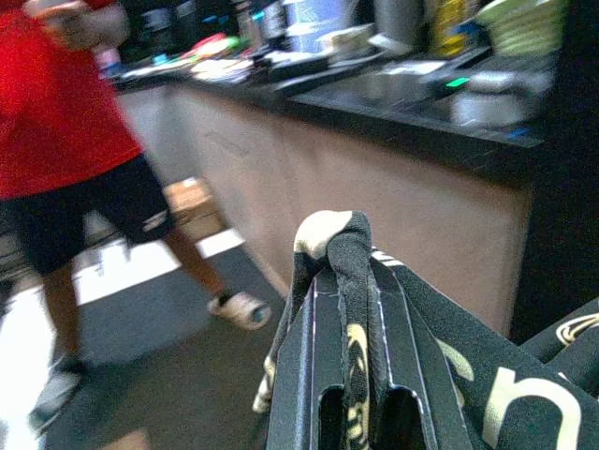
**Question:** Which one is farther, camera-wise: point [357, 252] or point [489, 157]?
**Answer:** The more distant is point [489, 157].

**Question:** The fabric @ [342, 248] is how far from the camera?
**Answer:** Roughly 0.092m.

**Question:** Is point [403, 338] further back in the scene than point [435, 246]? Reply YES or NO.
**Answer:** NO

